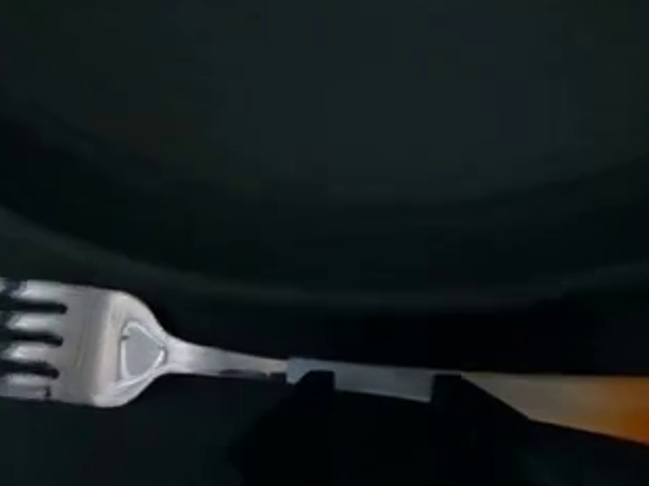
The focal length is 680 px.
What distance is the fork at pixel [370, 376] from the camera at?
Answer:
10.9 centimeters from the camera.
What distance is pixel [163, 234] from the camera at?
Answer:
10.3 centimeters from the camera.
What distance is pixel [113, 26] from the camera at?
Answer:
12.9 centimeters from the camera.
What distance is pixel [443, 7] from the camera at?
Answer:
11.9 centimeters from the camera.
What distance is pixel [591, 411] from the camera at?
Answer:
10.4 centimeters from the camera.
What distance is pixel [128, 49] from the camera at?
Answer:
12.7 centimeters from the camera.
